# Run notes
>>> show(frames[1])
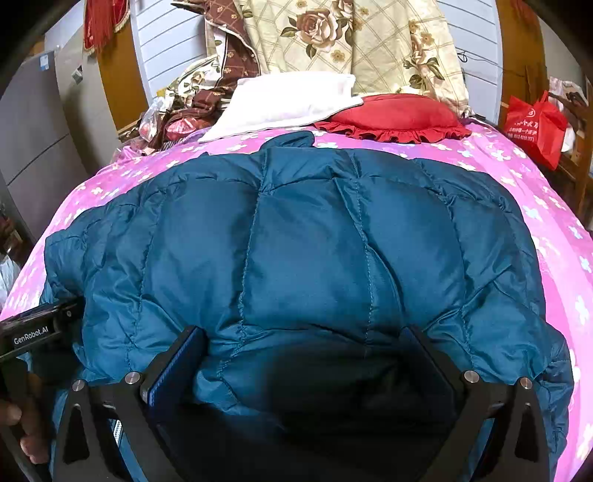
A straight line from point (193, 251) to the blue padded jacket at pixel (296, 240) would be 53 millimeters long.
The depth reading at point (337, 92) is 490 millimeters.
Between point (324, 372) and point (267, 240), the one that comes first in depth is point (324, 372).
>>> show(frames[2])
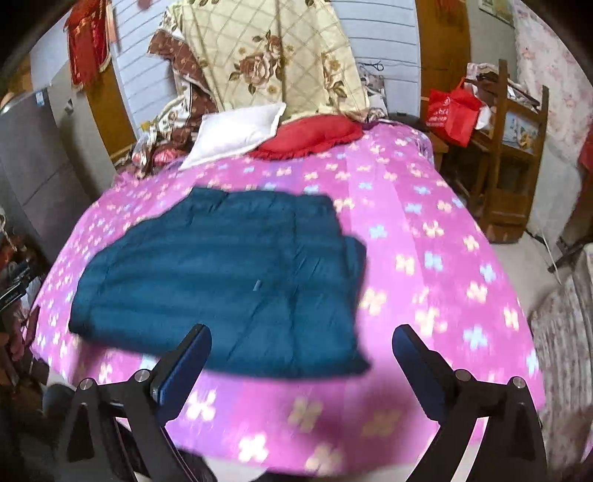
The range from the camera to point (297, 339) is 227 millimeters.
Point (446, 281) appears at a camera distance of 315 millimeters.
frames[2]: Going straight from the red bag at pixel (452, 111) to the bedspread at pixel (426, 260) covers 918 millimeters.
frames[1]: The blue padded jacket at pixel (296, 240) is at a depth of 108 millimeters.
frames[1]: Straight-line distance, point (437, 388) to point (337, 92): 669 millimeters.
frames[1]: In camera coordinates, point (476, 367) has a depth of 79 millimeters.
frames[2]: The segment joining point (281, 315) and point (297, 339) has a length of 32 millimeters.
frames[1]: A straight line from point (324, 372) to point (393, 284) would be 51 millimeters long.
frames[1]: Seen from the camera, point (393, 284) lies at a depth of 100 millimeters.
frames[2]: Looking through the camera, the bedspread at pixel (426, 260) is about 350 millimeters away.
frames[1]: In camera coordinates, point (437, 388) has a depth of 64 millimeters.
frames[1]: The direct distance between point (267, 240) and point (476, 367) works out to 124 millimeters.
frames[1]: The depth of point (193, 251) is 108 millimeters.
